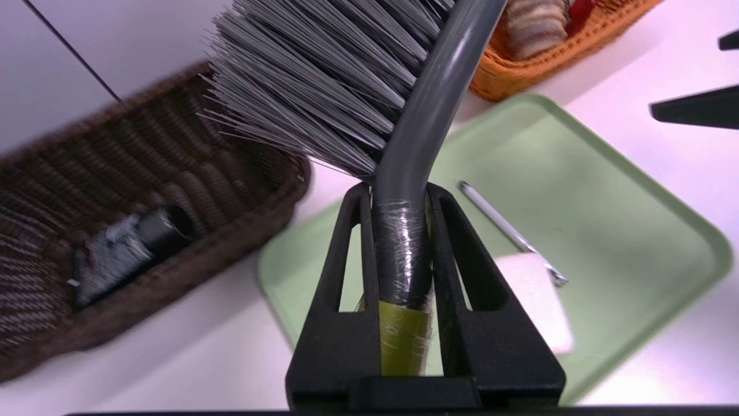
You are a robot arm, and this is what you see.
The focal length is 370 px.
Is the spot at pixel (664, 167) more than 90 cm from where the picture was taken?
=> Nope
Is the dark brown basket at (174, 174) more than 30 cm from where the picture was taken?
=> Yep
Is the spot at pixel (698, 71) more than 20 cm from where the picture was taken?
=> Yep
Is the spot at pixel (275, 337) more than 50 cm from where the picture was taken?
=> Nope
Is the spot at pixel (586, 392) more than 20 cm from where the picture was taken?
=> Yep
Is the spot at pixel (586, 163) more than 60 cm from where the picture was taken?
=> Nope
